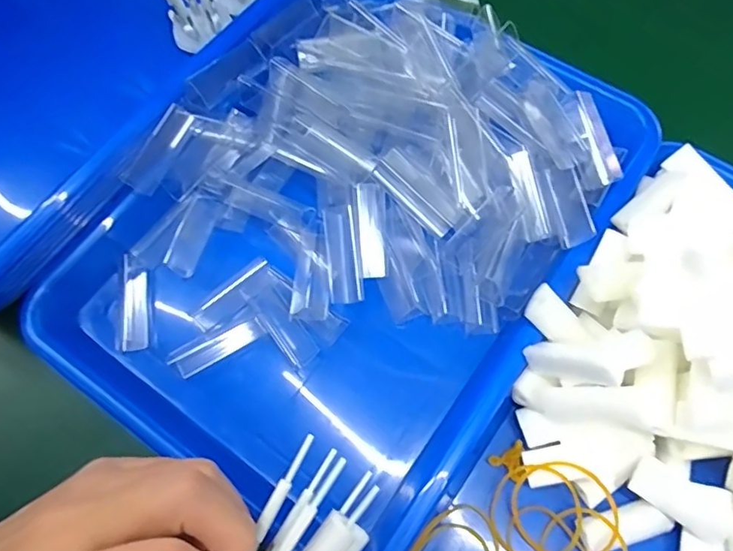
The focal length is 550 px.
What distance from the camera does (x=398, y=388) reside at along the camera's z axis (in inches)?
12.34

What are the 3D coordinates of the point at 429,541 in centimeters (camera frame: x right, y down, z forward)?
(3.2, 13.7, 28.2)

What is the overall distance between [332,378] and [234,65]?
20.5 centimetres

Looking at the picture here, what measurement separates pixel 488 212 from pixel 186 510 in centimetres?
22.0

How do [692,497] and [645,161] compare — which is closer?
[692,497]

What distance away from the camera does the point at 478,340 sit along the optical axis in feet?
1.05

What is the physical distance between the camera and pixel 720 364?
0.751 ft

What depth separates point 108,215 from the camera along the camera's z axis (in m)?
0.34

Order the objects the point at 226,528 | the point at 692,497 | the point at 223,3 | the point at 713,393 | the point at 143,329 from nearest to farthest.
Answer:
the point at 226,528 < the point at 713,393 < the point at 692,497 < the point at 143,329 < the point at 223,3

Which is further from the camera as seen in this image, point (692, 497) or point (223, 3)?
point (223, 3)

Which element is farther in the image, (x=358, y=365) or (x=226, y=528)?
(x=358, y=365)

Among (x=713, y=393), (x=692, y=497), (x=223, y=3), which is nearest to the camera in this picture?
(x=713, y=393)

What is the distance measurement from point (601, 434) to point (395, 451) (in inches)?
4.32

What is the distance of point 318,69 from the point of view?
0.34m

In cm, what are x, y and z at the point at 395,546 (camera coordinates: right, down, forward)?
(1.4, 12.8, 26.0)

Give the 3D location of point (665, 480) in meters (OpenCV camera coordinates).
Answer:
(0.150, 0.103, 0.272)

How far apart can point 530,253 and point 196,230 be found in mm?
203

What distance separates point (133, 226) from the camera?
1.117 feet

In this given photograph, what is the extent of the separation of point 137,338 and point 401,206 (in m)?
0.17

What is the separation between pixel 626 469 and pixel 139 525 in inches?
9.05

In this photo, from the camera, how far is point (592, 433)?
11.31 inches

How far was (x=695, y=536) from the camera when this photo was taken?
0.866 feet

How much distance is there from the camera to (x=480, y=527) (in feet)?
0.94
